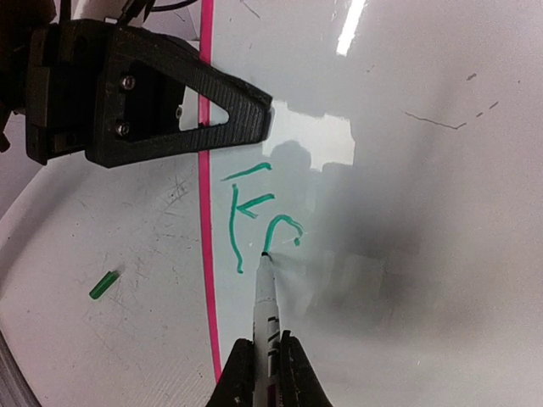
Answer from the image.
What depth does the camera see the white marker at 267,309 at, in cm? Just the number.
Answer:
10.0
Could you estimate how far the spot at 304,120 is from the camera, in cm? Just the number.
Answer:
11.0
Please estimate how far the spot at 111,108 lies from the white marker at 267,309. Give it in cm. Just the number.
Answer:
10.8
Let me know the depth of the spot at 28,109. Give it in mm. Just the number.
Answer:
100
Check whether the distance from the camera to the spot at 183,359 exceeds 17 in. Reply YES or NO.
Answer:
NO
